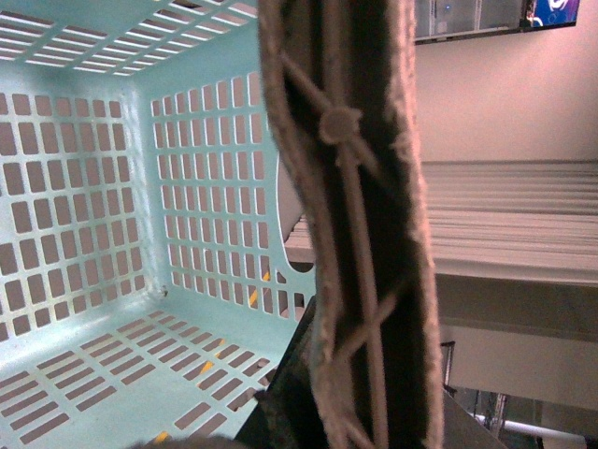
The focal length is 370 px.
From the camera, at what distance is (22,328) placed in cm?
27.4

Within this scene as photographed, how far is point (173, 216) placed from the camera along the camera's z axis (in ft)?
1.105

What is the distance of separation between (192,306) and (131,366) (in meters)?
0.077

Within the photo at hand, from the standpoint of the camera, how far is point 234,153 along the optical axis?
0.279m

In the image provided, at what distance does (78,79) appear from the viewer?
0.915ft

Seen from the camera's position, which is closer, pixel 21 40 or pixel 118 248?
pixel 21 40

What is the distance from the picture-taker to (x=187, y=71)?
27.4cm

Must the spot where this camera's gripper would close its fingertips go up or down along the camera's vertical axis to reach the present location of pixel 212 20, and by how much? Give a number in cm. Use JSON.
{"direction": "up", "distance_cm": 14.6}

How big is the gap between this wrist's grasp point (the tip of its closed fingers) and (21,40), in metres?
0.241

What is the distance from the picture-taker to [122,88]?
1.001 feet

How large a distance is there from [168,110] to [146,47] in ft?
0.196

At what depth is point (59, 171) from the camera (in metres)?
0.276

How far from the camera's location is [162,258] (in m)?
0.356

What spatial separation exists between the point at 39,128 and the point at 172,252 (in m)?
0.144

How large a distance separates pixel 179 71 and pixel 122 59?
0.129 ft

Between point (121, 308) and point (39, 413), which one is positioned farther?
point (121, 308)

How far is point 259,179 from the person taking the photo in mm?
274

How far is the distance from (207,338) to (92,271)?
0.113m

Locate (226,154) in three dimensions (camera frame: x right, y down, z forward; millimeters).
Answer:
(-54, -57, 283)

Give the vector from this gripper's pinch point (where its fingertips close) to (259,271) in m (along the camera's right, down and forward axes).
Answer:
(-0.039, 0.011, 0.189)

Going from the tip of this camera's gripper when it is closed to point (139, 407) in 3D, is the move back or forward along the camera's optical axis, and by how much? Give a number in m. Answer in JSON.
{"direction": "forward", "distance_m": 0.146}

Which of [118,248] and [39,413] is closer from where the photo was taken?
[39,413]

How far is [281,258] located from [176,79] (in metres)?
0.159

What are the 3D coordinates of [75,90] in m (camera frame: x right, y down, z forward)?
(-0.168, -0.105, 0.278)

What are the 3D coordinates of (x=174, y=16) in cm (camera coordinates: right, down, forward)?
(-7.1, -12.2, 21.2)
